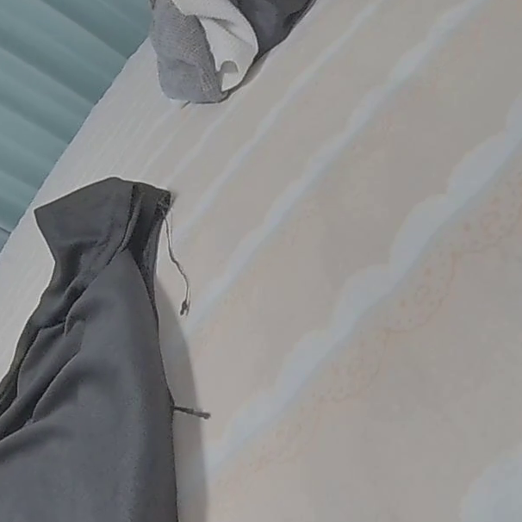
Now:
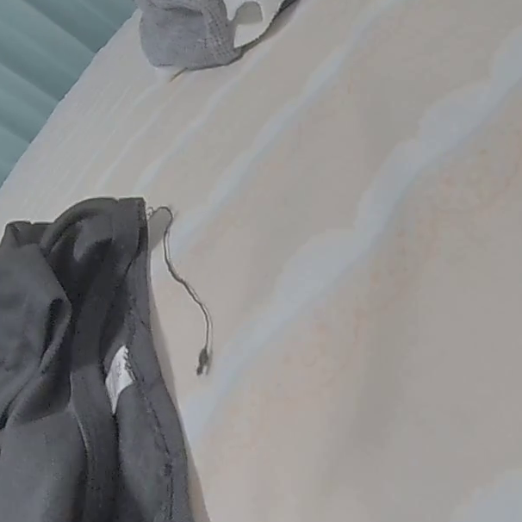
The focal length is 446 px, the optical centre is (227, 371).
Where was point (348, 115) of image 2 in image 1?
[274, 156]
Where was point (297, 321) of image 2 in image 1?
[231, 282]
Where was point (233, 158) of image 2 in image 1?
[213, 182]
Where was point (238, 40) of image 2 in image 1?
[224, 85]
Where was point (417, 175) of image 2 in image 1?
[295, 197]
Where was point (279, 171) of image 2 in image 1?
[235, 193]
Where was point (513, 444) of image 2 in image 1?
[304, 327]
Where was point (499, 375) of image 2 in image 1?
[304, 298]
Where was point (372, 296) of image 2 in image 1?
[263, 266]
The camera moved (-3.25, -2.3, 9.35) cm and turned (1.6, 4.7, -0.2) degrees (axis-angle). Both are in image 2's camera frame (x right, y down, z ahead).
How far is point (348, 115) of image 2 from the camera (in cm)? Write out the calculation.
Same point in image 1: (274, 156)
Lens distortion: too large to triangulate
Depth ≈ 13.0 cm
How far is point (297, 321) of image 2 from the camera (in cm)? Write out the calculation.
Same point in image 1: (231, 282)
Lens distortion: small
Without the rotation = (231, 282) rotated by (-1.6, -4.7, 0.2) degrees = (195, 295)
Shift in x = 195 − 297 = -102 px
Pixels from centre = 195 − 227 = -32 px
Depth = (focal length × move right − pixels from centre × move ahead) / shift = (446 × (-3.25) − (-32) × 9.35) / (-102) = (-1449.5 − (-299.2)) / (-102) = -1150.3 / (-102) = 11.3 cm
